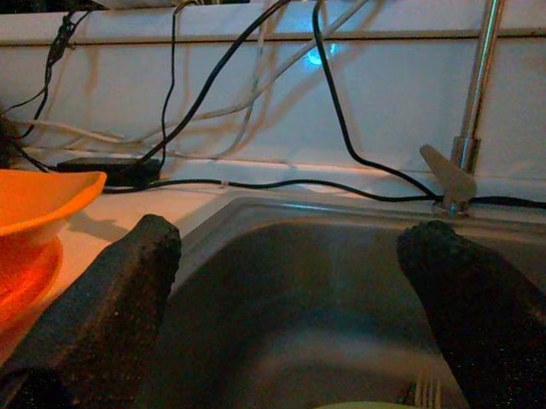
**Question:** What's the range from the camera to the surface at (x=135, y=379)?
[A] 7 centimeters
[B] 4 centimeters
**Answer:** [A] 7 centimeters

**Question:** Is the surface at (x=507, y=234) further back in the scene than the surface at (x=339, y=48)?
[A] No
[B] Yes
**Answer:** [A] No

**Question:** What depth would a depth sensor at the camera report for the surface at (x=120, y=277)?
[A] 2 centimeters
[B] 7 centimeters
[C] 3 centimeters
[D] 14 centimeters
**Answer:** [B] 7 centimeters

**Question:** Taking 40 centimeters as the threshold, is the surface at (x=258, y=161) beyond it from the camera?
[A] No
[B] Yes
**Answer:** [B] Yes

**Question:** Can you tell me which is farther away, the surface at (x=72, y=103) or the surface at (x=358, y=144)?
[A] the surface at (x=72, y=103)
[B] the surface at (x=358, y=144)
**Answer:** [A] the surface at (x=72, y=103)

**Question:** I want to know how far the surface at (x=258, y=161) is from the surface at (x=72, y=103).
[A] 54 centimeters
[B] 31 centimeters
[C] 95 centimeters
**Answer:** [B] 31 centimeters

